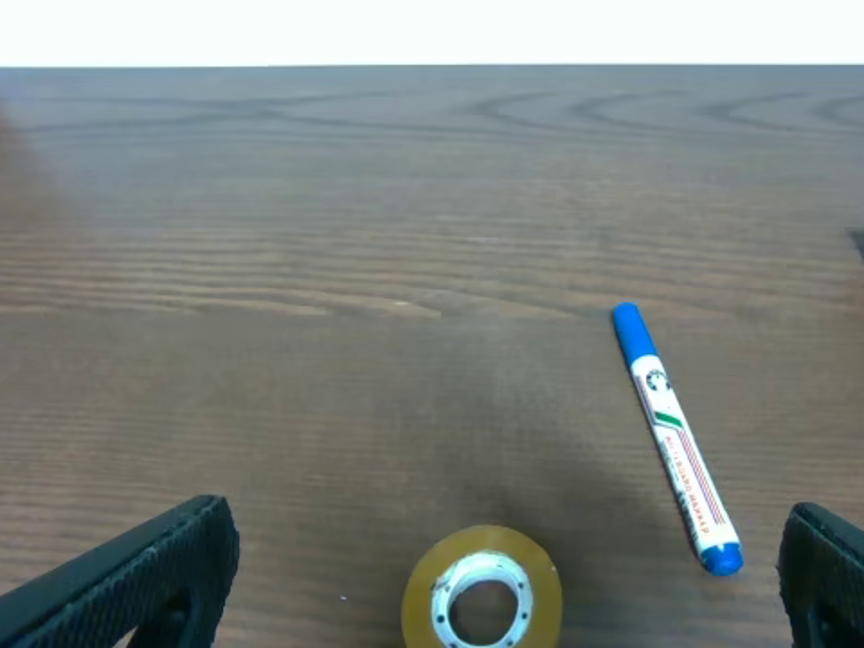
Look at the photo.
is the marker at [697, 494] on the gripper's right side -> Yep
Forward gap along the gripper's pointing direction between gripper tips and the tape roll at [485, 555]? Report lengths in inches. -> 3.4 in
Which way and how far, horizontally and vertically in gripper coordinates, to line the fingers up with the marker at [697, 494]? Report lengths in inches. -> 3.1 in right / 3.6 in down
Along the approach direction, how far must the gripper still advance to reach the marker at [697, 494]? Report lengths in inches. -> 4.3 in
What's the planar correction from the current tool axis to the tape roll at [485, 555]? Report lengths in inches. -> 0.2 in left / 3.9 in down
